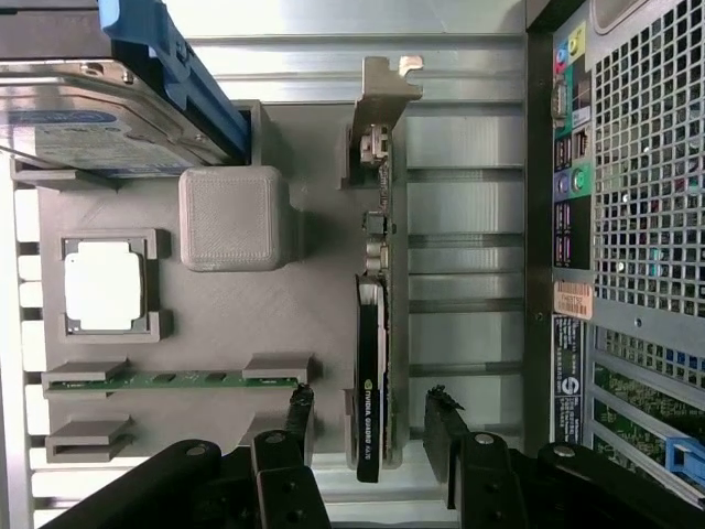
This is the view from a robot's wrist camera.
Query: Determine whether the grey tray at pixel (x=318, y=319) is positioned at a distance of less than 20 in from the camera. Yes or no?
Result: yes
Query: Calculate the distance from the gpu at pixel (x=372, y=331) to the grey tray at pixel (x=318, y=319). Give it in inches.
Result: 3.2
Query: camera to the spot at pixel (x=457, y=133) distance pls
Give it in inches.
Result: 10.2
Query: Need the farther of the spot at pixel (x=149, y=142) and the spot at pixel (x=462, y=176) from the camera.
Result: spot at pixel (x=462, y=176)
